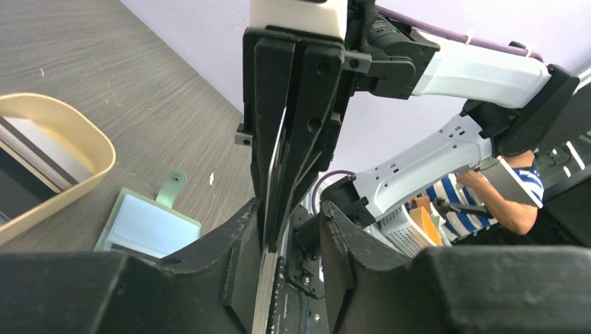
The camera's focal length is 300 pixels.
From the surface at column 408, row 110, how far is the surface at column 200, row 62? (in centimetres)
50.6 cm

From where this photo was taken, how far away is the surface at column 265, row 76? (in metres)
0.166 m

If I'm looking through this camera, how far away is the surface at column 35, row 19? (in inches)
15.9 in

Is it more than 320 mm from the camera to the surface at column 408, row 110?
Yes

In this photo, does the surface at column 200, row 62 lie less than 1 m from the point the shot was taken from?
Yes

